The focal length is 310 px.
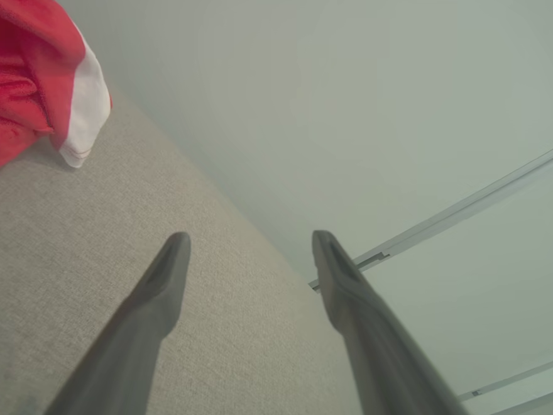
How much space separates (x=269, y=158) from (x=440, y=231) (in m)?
0.53

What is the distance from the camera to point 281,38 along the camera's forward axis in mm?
635

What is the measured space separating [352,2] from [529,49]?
398 millimetres

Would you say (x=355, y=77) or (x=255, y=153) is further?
(x=255, y=153)

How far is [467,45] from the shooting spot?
26.16 inches

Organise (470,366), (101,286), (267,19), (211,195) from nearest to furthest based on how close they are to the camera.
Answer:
(101,286) → (211,195) → (267,19) → (470,366)

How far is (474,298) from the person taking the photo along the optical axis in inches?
40.58

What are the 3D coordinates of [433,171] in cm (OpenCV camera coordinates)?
(39.2, -9.0, 80.3)

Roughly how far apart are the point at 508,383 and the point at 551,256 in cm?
68.7

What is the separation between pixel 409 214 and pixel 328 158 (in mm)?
287

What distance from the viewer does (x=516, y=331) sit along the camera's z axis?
111.9cm

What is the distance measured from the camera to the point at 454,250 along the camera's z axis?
0.93 m

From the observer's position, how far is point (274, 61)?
2.150 ft

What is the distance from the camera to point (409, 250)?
92.4 cm

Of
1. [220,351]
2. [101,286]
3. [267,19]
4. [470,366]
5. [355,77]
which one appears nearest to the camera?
[101,286]

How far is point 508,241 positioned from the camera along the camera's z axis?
3.022 ft

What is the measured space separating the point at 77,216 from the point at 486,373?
1.58 meters

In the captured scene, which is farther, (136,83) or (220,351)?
(136,83)

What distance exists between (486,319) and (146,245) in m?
1.24

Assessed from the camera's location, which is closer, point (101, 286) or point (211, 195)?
point (101, 286)

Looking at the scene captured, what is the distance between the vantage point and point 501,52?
0.67 meters

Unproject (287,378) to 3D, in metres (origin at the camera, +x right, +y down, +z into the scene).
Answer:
(0.011, 0.175, 0.311)

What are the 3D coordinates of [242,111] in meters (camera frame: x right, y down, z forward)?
(-0.078, -0.215, 0.702)
